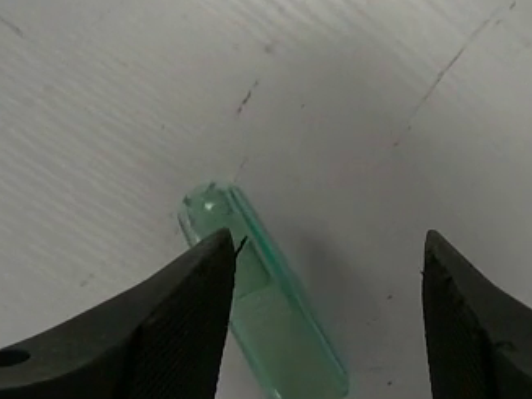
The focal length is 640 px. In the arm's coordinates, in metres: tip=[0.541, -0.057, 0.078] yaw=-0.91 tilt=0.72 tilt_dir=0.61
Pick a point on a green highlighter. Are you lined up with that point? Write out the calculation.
Green highlighter: pixel (290, 354)
Spot straight below the gripper: (325, 191)
Gap right in the image: about -0.011 m
Gap up in the image: about -0.053 m
Image right, in the arm's axes = (cos(yaw), sin(yaw)) = (cos(-0.91), sin(-0.91)) = (0.614, -0.790)
Image up, in the arm's axes = (-sin(yaw), cos(yaw)) = (0.790, 0.614)
Move = gap right * image right + gap up * image up = -0.011 * (0.614, -0.790) + (-0.053) * (0.790, 0.614) = (-0.049, -0.024) m
New position = tip + move = (0.541, -0.057) + (-0.049, -0.024) = (0.492, -0.081) m
Length of the move = sqrt((-0.049)^2 + (-0.024)^2) = 0.055 m
Lined up (within 0.02 m)? 0.055 >= 0.02, so no
